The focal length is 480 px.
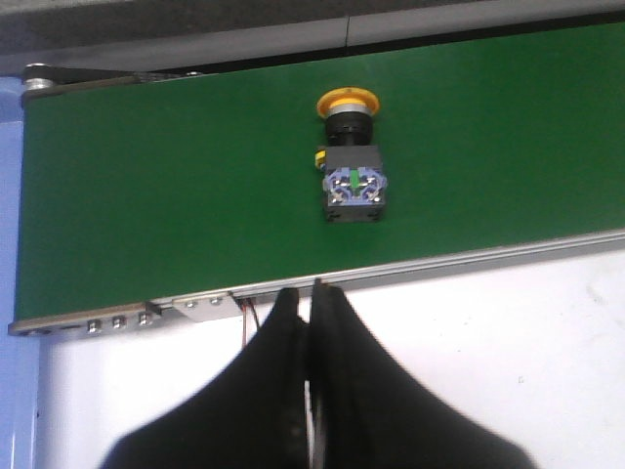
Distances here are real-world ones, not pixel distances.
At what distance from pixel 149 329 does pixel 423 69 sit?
25.8 cm

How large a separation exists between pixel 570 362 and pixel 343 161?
0.214m

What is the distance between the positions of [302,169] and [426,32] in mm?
171

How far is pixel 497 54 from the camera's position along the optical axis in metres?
0.329

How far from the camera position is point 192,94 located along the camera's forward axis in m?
0.317

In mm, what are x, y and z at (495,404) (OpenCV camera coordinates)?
(120, 126, 319)

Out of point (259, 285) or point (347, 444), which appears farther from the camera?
point (259, 285)

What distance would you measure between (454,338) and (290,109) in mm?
193

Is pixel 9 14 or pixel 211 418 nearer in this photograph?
pixel 211 418

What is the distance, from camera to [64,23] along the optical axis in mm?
323

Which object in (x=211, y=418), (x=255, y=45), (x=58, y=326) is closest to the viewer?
(x=211, y=418)

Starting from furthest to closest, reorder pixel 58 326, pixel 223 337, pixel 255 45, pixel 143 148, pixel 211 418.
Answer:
1. pixel 255 45
2. pixel 223 337
3. pixel 143 148
4. pixel 58 326
5. pixel 211 418

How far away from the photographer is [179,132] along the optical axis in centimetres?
30.8

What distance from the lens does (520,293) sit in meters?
0.346

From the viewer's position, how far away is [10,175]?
37.0 cm

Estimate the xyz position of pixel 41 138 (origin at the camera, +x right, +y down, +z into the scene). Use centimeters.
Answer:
(-17.2, -4.7, 30.6)

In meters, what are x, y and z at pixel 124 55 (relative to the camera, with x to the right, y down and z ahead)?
(-0.140, -0.117, 0.358)

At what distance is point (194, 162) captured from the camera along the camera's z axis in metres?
0.301

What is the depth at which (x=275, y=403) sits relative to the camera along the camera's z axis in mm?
69

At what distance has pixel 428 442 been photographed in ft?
0.198

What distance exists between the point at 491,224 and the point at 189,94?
0.208 metres

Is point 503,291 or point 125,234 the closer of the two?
point 125,234

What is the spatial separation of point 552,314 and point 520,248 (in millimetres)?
86
